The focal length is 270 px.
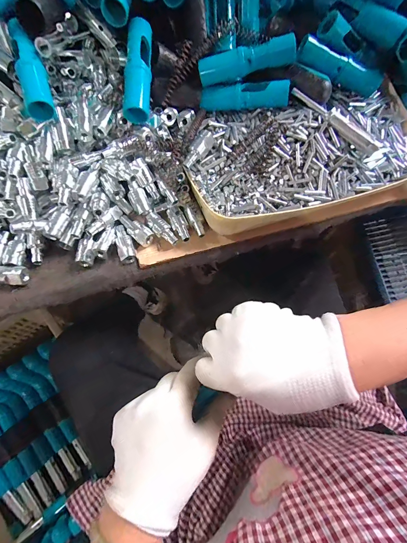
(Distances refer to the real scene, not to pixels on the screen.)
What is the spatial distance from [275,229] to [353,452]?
263mm

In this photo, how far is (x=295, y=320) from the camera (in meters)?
0.228

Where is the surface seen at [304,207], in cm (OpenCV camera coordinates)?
(12.7, -8.1, 33.7)

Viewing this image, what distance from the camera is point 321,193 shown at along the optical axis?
0.337 m

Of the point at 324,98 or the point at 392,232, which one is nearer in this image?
the point at 324,98

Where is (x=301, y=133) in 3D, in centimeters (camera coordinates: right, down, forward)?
(12.7, -17.8, 34.5)

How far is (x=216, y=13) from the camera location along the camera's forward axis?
0.352 meters

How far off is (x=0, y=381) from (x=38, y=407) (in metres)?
0.114

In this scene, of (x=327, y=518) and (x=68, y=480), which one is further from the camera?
(x=68, y=480)

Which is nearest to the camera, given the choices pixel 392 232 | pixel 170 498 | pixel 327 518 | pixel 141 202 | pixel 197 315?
pixel 327 518

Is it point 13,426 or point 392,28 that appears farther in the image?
point 13,426

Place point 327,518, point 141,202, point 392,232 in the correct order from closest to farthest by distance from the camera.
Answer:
point 327,518 < point 141,202 < point 392,232

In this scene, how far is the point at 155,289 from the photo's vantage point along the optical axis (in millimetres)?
924

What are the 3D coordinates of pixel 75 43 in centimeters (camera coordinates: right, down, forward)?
(-18.3, -32.5, 38.1)

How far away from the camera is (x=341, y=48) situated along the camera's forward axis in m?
0.362

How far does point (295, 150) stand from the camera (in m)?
0.344

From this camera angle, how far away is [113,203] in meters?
0.356

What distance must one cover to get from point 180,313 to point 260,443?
60.6 centimetres

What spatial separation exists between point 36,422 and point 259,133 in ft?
2.660

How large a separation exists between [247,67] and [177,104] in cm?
10.3

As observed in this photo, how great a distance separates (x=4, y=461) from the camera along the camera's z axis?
649 millimetres

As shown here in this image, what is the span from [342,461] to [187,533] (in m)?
0.235

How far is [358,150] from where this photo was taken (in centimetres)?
35.5
